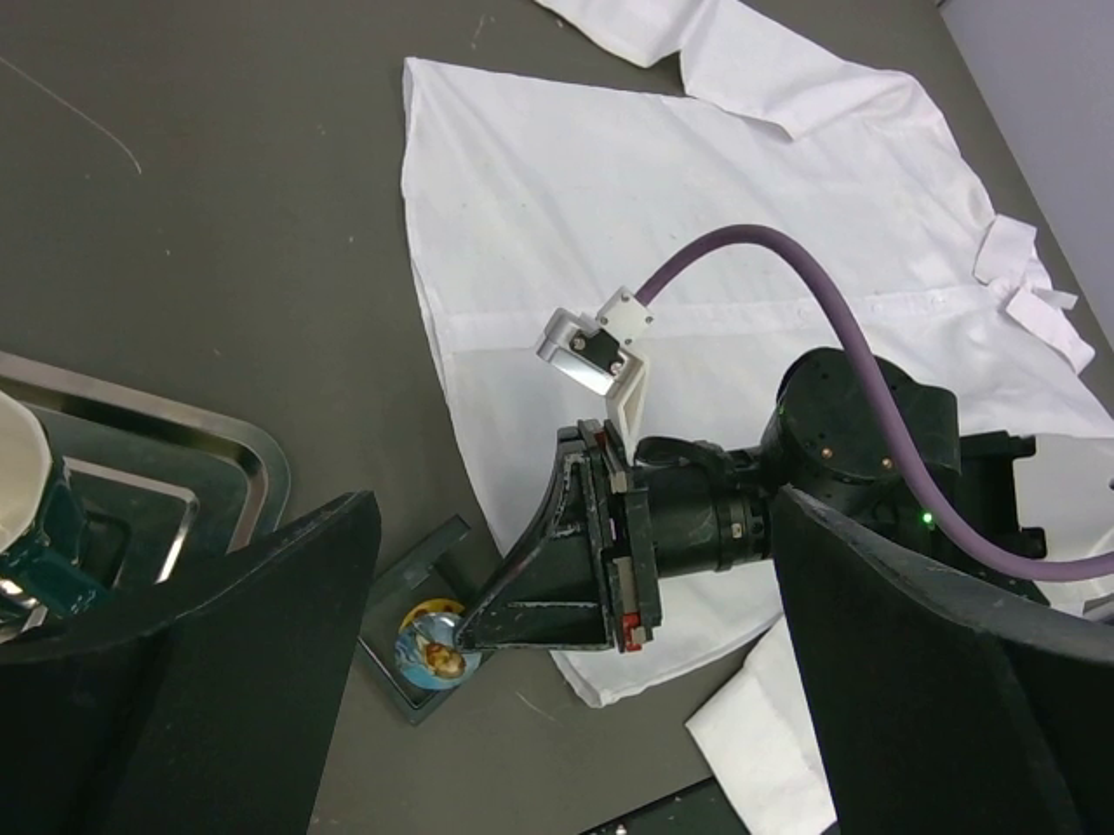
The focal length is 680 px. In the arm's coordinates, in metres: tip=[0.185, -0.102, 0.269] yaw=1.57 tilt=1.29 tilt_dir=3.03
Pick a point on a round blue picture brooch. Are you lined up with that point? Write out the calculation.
Round blue picture brooch: at (423, 647)
Going straight down, the gripper lands at: (410, 622)
Error right in the picture ≈ 0.008 m
Error up in the picture ≈ -0.013 m
Picture right, in the arm's axes = (cos(yaw), sin(yaw)) = (cos(1.57), sin(1.57)) = (0.001, 1.000)
Picture up, in the arm's axes = (-sin(yaw), cos(yaw)) = (-1.000, 0.001)
Move = error right * picture right + error up * picture up = 0.008 * (0.001, 1.000) + (-0.013) * (-1.000, 0.001) = (0.013, 0.008) m
Target = tip + move = (0.185, -0.102) + (0.013, 0.008) = (0.198, -0.094) m
Distance to move = sqrt(0.013^2 + 0.008^2) = 0.015 m
Lined up (within 0.02 m)? 0.015 < 0.02, so yes
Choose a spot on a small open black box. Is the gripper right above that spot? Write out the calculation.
Small open black box: at (404, 585)
Going straight down, the gripper lands at: (410, 622)
Error right in the picture ≈ -0.006 m
Error up in the picture ≈ 0.017 m
Picture right, in the arm's axes = (cos(yaw), sin(yaw)) = (cos(1.57), sin(1.57)) = (0.001, 1.000)
Picture up, in the arm's axes = (-sin(yaw), cos(yaw)) = (-1.000, 0.001)
Move = error right * picture right + error up * picture up = -0.006 * (0.001, 1.000) + 0.017 * (-1.000, 0.001) = (-0.017, -0.006) m
Target = tip + move = (0.185, -0.102) + (-0.017, -0.006) = (0.168, -0.108) m
Distance to move = sqrt((-0.017)^2 + (-0.006)^2) = 0.018 m
Lined up (within 0.02 m)? 0.018 < 0.02, so yes
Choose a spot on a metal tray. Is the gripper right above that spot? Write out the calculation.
Metal tray: at (174, 435)
Going straight down, the gripper lands at: (410, 622)
Error right in the picture ≈ -0.131 m
Error up in the picture ≈ 0.091 m
Picture right, in the arm's axes = (cos(yaw), sin(yaw)) = (cos(1.57), sin(1.57)) = (0.001, 1.000)
Picture up, in the arm's axes = (-sin(yaw), cos(yaw)) = (-1.000, 0.001)
Move = error right * picture right + error up * picture up = -0.131 * (0.001, 1.000) + 0.091 * (-1.000, 0.001) = (-0.091, -0.131) m
Target = tip + move = (0.185, -0.102) + (-0.091, -0.131) = (0.094, -0.233) m
Distance to move = sqrt((-0.091)^2 + (-0.131)^2) = 0.160 m
Lined up (within 0.02 m)? 0.160 >= 0.02, so no
